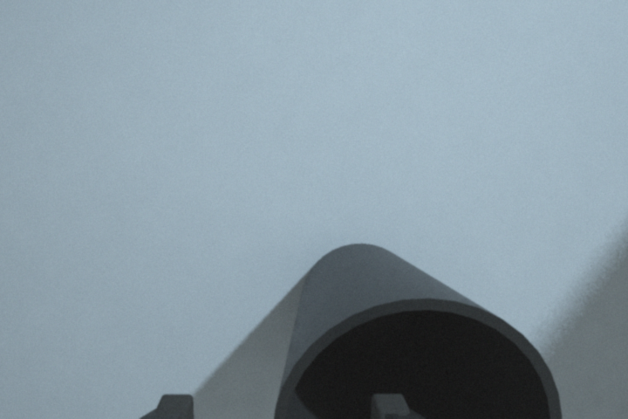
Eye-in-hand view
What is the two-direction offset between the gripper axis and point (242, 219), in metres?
Left by 0.018 m; up by 0.028 m
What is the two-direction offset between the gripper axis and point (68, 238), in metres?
Left by 0.095 m; up by 0.019 m
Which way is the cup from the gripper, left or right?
Right
